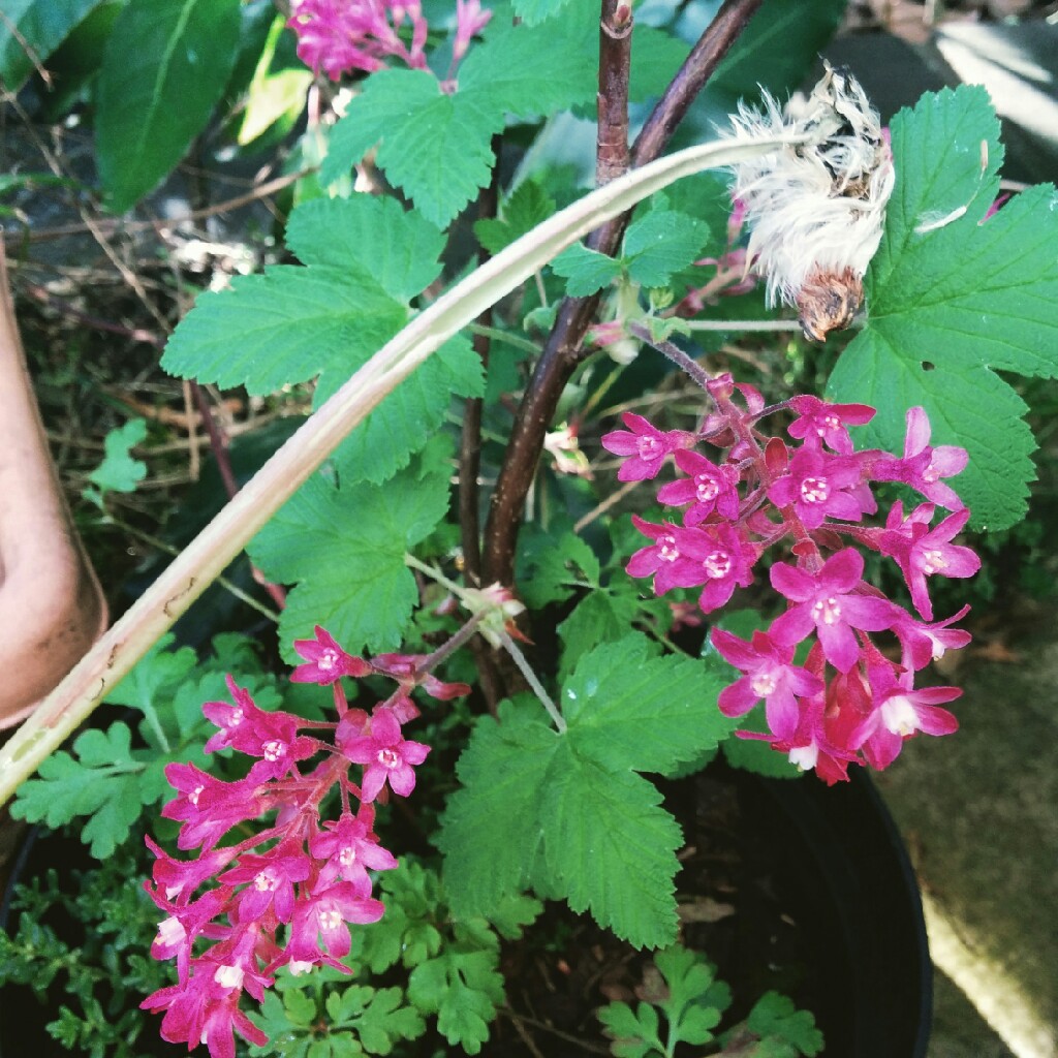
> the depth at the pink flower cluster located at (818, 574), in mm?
around 165 millimetres
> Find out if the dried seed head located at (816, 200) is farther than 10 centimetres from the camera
yep
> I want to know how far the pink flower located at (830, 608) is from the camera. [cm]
around 16.5 centimetres
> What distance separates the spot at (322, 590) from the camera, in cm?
around 21.8 centimetres
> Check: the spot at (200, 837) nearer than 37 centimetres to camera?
yep
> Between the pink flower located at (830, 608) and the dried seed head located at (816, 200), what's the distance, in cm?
around 5.3 centimetres
